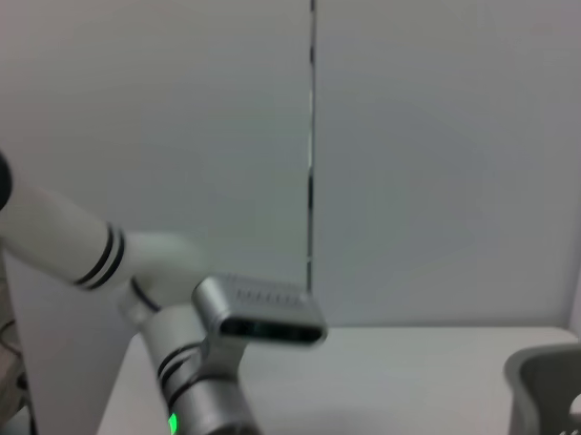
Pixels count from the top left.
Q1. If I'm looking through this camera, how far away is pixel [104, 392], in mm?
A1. 895 mm

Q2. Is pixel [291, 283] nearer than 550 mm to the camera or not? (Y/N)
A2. N

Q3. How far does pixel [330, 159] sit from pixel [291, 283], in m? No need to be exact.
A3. 0.18 m

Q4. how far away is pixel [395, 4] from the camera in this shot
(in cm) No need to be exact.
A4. 69 cm

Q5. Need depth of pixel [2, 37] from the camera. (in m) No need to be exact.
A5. 0.70 m

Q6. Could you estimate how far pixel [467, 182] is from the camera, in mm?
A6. 779 mm

